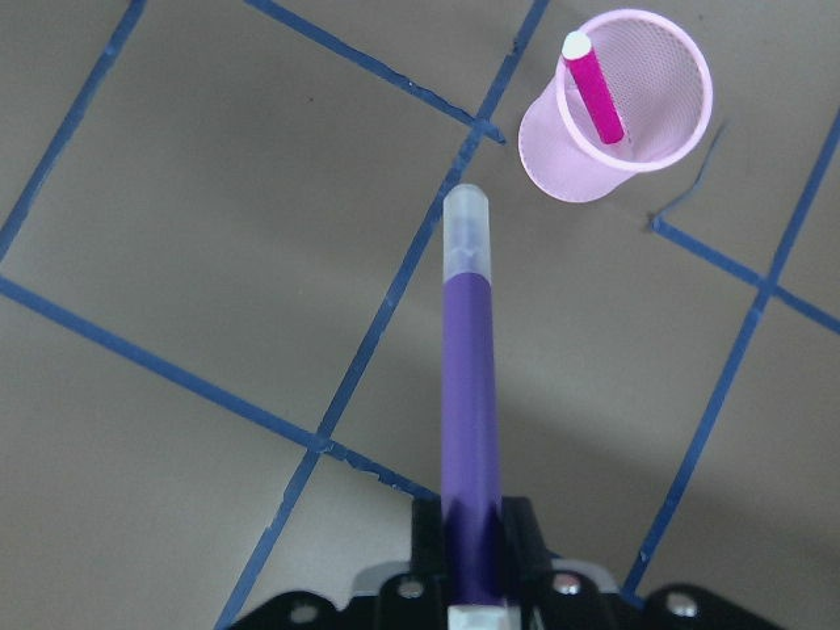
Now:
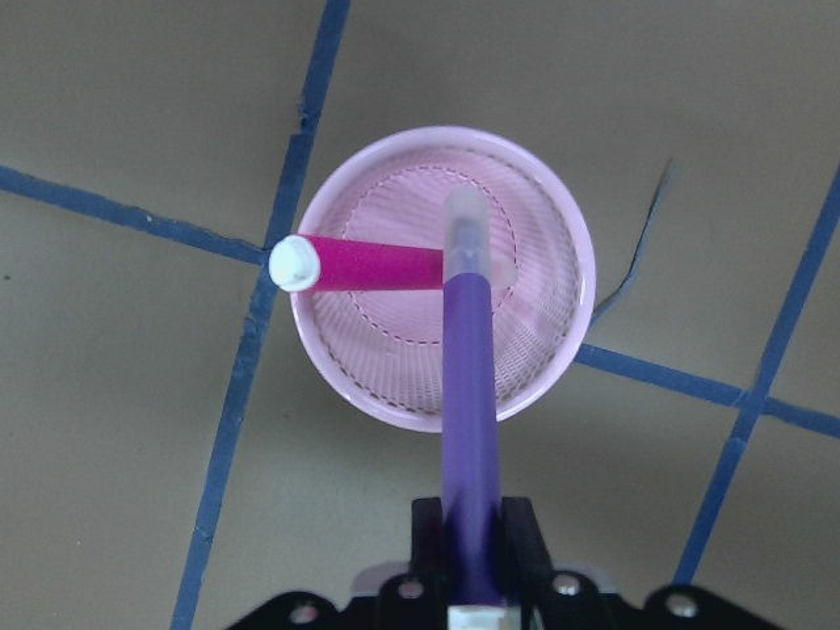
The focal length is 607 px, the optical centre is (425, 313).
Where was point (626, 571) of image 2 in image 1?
[674, 395]
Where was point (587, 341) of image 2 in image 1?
[665, 220]
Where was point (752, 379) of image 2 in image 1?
[767, 270]
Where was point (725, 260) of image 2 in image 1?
[754, 187]
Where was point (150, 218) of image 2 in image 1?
[410, 83]
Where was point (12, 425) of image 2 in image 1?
[282, 196]
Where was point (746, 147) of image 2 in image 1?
[770, 122]
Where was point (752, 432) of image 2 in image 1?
[766, 307]
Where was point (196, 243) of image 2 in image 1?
[434, 105]
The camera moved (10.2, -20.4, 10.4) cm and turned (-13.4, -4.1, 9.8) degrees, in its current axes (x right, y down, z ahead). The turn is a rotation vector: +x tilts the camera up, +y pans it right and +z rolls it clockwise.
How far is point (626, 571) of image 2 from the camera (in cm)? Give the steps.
Same point in image 1: (674, 395)
Lens distortion: small
Without the rotation = (674, 395) rotated by (13.4, 4.1, -9.8) degrees = (726, 204)
Shift in y = 204 − 571 = -367 px
Pixels from centre = 204 − 313 = -109 px
Depth = (focal length × move down − pixels from centre × move ahead) / shift = (607 × (-20.4) − (-109) × 10.4) / (-367) = (-12382.8 − (-1133.6)) / (-367) = -11249.2 / (-367) = 30.7 cm
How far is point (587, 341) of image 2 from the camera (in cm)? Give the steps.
Same point in image 1: (665, 220)
Lens distortion: small
Without the rotation = (665, 220) rotated by (13.4, 4.1, -9.8) degrees = (703, 12)
Shift in y = 12 − 341 = -329 px
Pixels from centre = 12 − 313 = -301 px
Depth = (focal length × move down − pixels from centre × move ahead) / shift = (607 × (-20.4) − (-301) × 10.4) / (-329) = (-12382.8 − (-3130.4)) / (-329) = -9252.4 / (-329) = 28.1 cm
